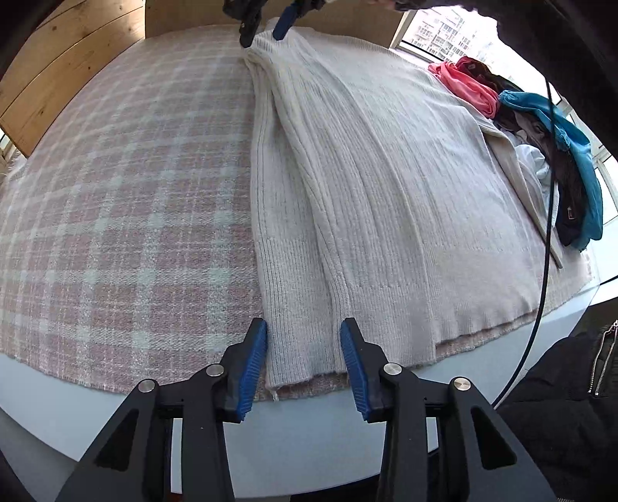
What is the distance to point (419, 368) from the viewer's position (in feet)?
0.436

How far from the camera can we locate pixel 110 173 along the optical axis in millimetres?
130

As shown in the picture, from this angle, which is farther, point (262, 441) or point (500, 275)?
point (500, 275)

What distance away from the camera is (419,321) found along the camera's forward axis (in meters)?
0.139

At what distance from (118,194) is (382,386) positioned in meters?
0.195

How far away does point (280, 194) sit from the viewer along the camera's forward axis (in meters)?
0.148

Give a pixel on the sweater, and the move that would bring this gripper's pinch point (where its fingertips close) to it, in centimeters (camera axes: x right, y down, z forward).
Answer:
[371, 201], offset (4.5, -7.5, 2.7)

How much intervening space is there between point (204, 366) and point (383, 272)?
0.119m

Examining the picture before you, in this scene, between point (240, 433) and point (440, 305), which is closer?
point (240, 433)

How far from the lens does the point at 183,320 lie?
0.115m

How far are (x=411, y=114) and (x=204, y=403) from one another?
318mm

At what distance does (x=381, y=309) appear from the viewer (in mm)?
136

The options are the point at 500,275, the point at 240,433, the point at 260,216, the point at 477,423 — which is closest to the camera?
the point at 477,423

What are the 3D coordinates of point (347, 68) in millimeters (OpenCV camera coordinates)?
(54, -258, 239)

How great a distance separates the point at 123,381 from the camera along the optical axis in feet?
0.304

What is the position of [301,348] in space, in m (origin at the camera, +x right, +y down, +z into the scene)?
(-0.003, 0.047, 0.119)

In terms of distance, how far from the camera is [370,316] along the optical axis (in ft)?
0.437
